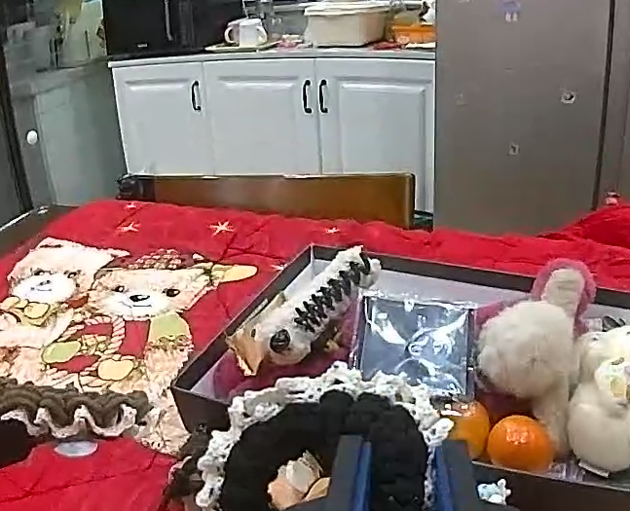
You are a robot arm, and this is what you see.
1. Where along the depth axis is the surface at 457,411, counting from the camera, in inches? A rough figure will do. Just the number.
13
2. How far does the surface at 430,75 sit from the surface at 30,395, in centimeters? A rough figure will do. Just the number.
167
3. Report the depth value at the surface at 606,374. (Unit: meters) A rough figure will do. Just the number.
0.30
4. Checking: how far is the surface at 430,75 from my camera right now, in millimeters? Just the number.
1698
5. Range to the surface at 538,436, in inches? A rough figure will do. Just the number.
12
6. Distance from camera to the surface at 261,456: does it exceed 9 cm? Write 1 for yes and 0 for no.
1
